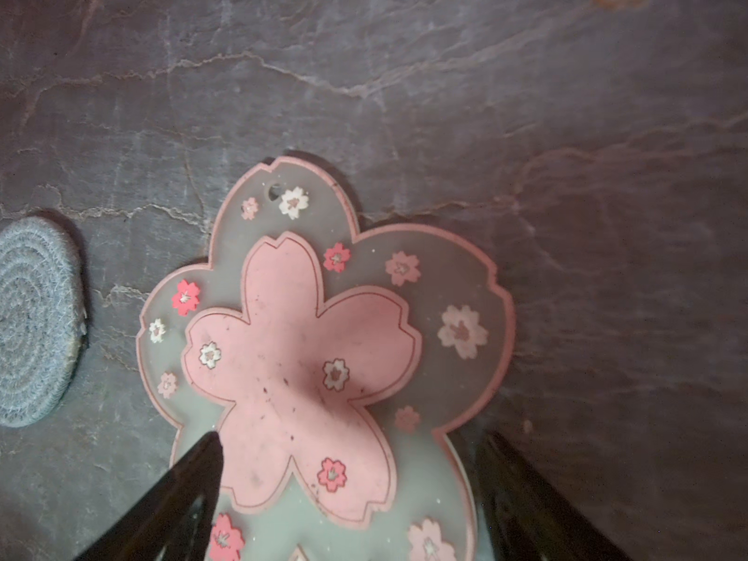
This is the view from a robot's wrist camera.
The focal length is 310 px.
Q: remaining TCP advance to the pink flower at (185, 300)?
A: About 6 centimetres.
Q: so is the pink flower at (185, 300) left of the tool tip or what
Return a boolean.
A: true
